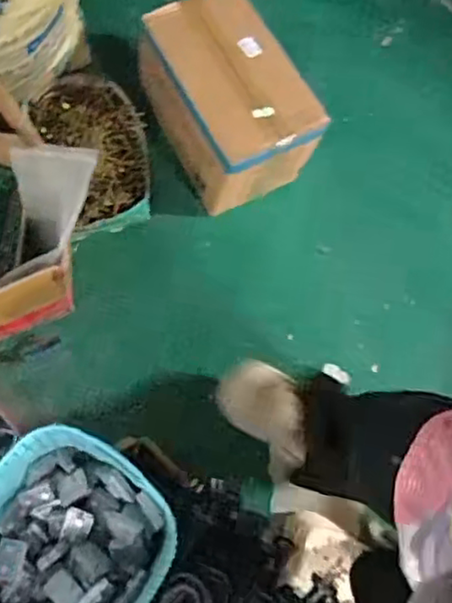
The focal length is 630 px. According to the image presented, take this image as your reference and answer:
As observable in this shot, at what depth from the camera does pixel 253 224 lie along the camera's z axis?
127.6 cm

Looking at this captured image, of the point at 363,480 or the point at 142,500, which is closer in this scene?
the point at 142,500

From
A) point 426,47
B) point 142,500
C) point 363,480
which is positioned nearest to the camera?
point 142,500

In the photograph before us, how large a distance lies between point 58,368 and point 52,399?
0.184ft

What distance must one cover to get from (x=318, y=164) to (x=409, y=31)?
0.421 m

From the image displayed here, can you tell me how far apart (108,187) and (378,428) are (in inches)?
23.67

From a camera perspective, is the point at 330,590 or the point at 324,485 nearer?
the point at 330,590

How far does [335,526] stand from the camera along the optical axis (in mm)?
1126

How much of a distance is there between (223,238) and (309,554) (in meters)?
0.566

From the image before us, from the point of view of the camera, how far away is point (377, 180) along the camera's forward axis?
1.341 meters

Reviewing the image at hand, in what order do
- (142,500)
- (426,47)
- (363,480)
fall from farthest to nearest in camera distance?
(426,47)
(363,480)
(142,500)

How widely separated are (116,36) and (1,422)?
80.8 cm

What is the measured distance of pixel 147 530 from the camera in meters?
0.791

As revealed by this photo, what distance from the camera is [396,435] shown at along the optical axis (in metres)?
1.050

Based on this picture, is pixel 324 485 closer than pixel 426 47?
Yes

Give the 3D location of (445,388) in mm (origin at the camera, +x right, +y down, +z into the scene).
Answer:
(373, 146, 1250)

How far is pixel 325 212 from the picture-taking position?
130.0cm

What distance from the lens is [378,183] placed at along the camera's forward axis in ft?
4.392

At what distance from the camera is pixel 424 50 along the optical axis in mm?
1460

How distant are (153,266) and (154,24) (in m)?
0.451

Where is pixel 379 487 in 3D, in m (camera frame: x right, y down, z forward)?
(0.212, 0.268, 1.026)

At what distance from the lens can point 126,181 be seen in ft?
3.761

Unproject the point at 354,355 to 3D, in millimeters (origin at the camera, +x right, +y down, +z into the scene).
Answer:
(222, 93, 1257)
